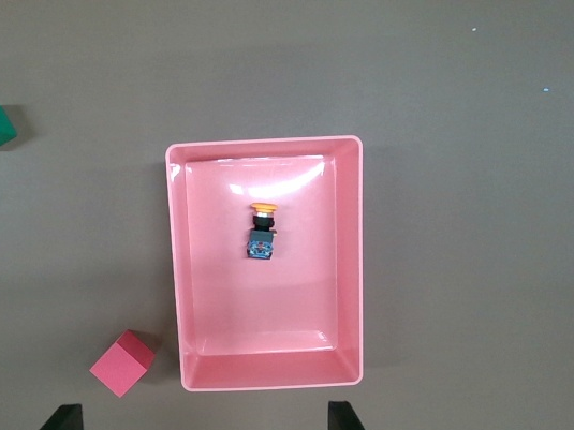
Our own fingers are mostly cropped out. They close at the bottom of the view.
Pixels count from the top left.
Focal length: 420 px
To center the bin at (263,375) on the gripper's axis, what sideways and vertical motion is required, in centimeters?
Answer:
right by 5.6 cm, down by 14.8 cm
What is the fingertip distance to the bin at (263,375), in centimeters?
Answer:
42.4 cm
